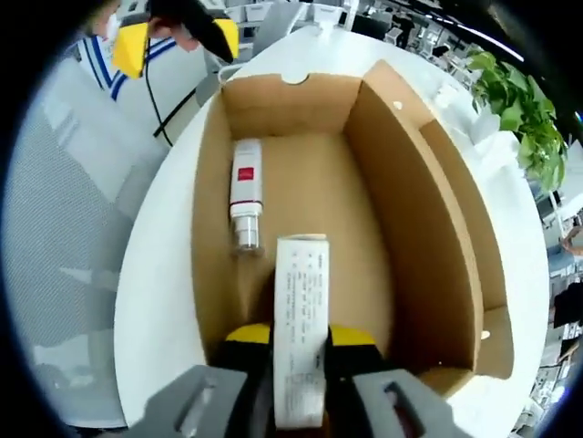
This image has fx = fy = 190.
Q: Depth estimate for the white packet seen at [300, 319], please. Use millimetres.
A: Roughly 87 millimetres from the viewpoint.
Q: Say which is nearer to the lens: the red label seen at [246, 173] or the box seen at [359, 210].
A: the red label
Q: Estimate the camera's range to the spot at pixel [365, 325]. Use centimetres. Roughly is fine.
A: Roughly 15 centimetres.
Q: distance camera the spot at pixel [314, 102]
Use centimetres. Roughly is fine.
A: It's roughly 18 centimetres from the lens.
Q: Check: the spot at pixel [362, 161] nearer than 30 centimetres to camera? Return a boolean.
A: true
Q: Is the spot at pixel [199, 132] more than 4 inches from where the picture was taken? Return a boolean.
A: true
